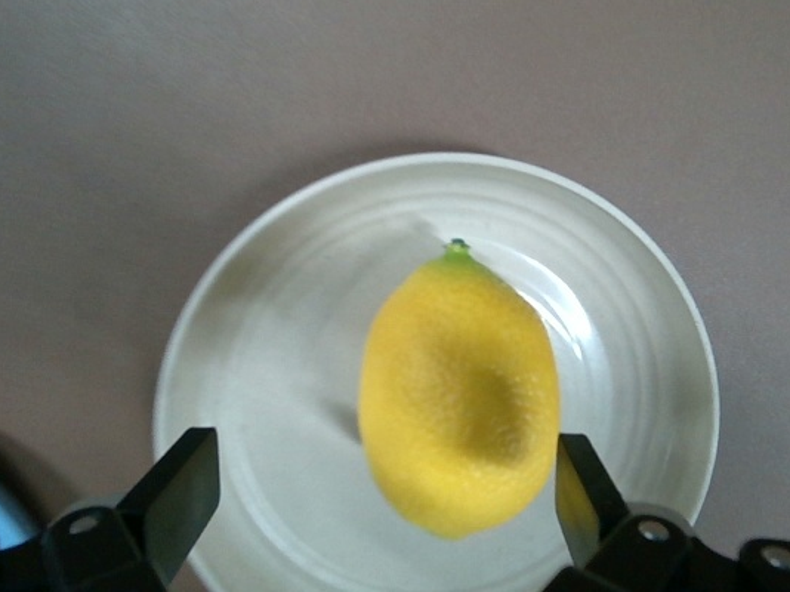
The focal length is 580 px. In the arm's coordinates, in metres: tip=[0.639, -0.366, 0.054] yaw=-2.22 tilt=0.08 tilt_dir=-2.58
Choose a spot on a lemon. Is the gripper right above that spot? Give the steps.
Lemon: at (457, 398)
Where the gripper would land: (388, 460)
Gap right in the picture ≈ 0.020 m
Gap up in the picture ≈ 0.019 m
Picture right, in the arm's axes = (cos(yaw), sin(yaw)) = (cos(-2.22), sin(-2.22)) = (-0.605, -0.797)
Picture up, in the arm's axes = (-sin(yaw), cos(yaw)) = (0.797, -0.605)
Move = gap right × picture right + gap up × picture up = 0.020 × (-0.605, -0.797) + 0.019 × (0.797, -0.605) = (0.003, -0.027) m
Target = tip + move = (0.639, -0.366) + (0.003, -0.027) = (0.642, -0.393) m
Distance to move = √(0.003² + (-0.027)²) = 0.027 m
Lined up (within 0.02 m)? 0.027 ≥ 0.02, so no
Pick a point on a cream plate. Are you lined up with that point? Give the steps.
Cream plate: at (261, 369)
Where the gripper would land: (388, 460)
Gap right in the picture ≈ -0.045 m
Gap up in the picture ≈ 0.012 m
Picture right, in the arm's axes = (cos(yaw), sin(yaw)) = (cos(-2.22), sin(-2.22)) = (-0.605, -0.797)
Picture up, in the arm's axes = (-sin(yaw), cos(yaw)) = (0.797, -0.605)
Move = gap right × picture right + gap up × picture up = -0.045 × (-0.605, -0.797) + 0.012 × (0.797, -0.605) = (0.037, 0.029) m
Target = tip + move = (0.639, -0.366) + (0.037, 0.029) = (0.676, -0.337) m
Distance to move = √(0.037² + 0.029²) = 0.047 m
Lined up (within 0.02 m)? 0.047 ≥ 0.02, so no
